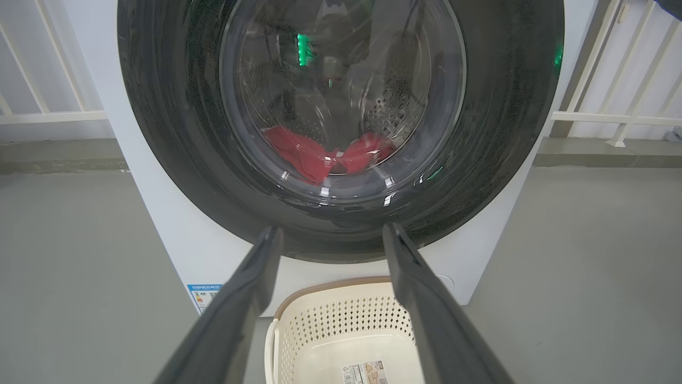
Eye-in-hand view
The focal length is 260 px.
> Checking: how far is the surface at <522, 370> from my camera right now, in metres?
0.440 m
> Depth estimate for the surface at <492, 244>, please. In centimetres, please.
45.3 cm
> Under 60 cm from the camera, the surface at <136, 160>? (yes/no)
yes
